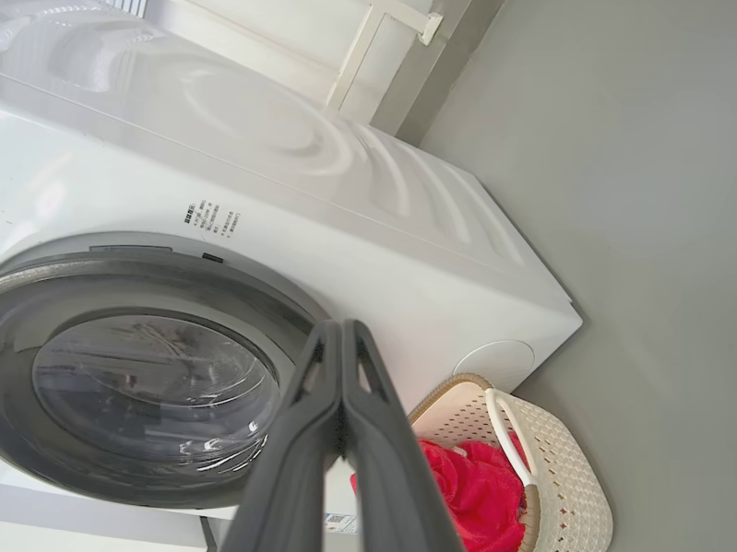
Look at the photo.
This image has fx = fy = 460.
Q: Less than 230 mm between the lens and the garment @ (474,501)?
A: No.
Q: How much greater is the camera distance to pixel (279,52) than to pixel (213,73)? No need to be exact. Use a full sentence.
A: The difference in camera distance, pixel (279,52) minus pixel (213,73), is 588 mm.
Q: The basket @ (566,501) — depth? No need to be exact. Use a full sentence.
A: The basket @ (566,501) sits 446 mm from the camera.
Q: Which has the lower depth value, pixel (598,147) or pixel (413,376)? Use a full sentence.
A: Looking at pixel (598,147) and pixel (413,376), what sits nearer the lens is pixel (413,376).
